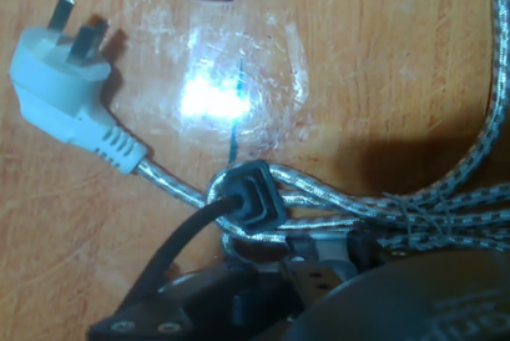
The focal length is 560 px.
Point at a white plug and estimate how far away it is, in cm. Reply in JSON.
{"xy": [59, 71], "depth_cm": 21.7}
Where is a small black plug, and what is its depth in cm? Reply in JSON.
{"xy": [262, 215], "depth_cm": 21.1}
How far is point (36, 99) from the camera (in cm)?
22.2
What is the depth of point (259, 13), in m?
0.244
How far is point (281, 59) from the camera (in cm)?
24.4
